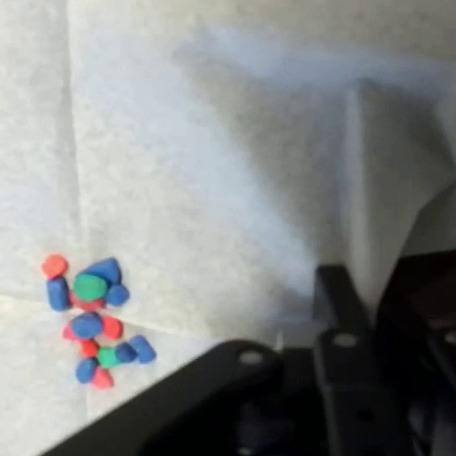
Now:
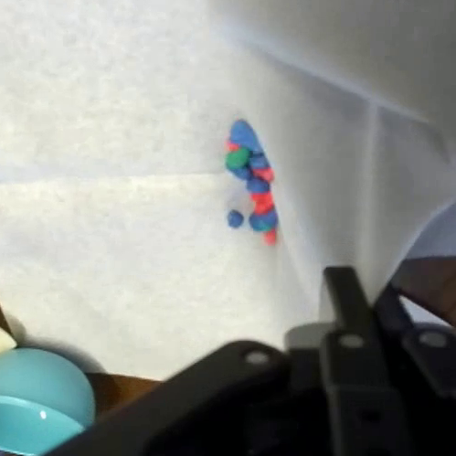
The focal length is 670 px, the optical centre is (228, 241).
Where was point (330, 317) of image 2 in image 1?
on the gripper
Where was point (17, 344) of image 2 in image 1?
out of view
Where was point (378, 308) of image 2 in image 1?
on the gripper
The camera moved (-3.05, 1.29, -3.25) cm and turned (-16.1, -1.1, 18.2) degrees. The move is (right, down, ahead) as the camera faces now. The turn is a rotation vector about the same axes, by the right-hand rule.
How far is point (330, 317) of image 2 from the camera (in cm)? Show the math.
In image 1: it moves with the camera, so can't triangulate
Depth: about 14.6 cm
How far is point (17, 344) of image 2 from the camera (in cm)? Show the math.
In image 1: out of view, so can't triangulate
Depth: about 30.5 cm
